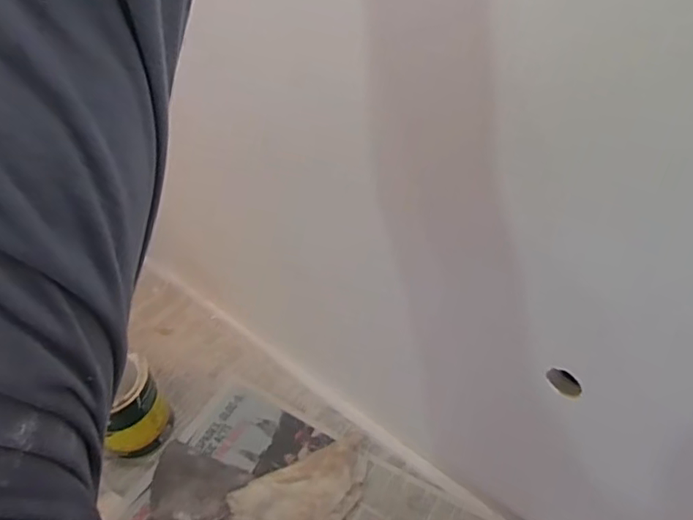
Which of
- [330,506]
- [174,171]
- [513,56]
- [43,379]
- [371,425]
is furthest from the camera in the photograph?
[174,171]

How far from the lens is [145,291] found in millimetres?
1098

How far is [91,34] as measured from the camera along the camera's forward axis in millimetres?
188

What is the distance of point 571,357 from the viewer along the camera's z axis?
49.9 cm

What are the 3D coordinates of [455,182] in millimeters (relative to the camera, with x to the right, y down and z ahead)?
(85, -60, 455)

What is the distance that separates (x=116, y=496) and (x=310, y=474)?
27.4 centimetres

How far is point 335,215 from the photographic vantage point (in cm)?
95.2

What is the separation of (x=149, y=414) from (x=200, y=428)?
0.260 feet

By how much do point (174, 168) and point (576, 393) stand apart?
0.770 m

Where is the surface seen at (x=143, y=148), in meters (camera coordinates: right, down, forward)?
(-0.070, -0.038, 0.203)

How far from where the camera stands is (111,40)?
19.1 cm

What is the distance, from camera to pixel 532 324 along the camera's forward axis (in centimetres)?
50.6

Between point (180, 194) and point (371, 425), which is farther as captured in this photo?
point (180, 194)

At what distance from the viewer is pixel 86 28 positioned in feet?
0.613

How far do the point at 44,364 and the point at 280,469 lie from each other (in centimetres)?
67.6

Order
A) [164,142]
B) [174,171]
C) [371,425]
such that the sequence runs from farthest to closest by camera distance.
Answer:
1. [174,171]
2. [371,425]
3. [164,142]

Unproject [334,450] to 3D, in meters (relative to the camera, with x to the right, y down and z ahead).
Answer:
(-0.017, 0.269, 0.824)

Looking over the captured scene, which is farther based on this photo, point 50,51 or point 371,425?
point 371,425

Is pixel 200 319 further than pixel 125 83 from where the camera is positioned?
Yes

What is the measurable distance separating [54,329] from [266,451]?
0.720 meters

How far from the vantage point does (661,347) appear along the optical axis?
42.9 cm

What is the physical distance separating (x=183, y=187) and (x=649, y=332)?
32.13 inches

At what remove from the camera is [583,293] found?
455 mm
